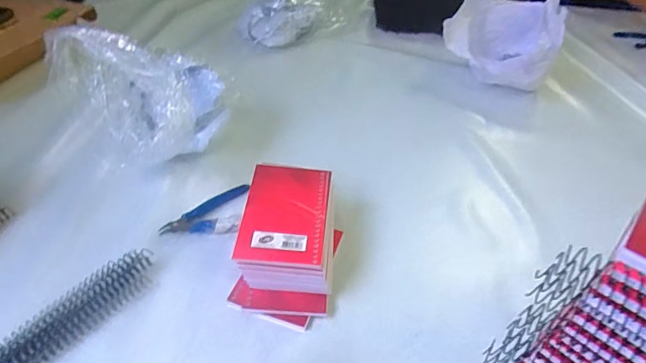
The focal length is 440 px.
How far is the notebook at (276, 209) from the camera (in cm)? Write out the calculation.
Edge pixels: (287, 166), (277, 264)
True span ≈ 9.9 cm
Span in pixels = √((287 - 277)² + (264 - 166)²) = 99 px
Depth = focal length · true span / span in pixels = 440 · 9.9 / 99 = 44.0 cm
